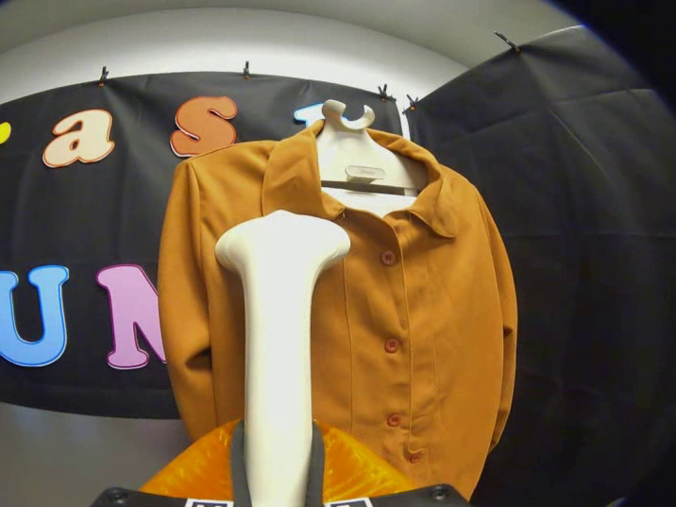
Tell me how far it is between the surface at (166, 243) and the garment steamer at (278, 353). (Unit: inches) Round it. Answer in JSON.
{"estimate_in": 8}
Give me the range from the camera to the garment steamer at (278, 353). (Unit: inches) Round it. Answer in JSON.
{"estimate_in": 5}
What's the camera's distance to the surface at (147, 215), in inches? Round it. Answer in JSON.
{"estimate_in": 28}
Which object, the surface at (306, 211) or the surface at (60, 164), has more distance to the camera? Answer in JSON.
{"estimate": "surface at (60, 164)"}
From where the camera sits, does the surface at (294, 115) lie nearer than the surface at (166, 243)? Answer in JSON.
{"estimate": false}
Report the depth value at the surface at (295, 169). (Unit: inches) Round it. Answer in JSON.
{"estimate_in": 12}
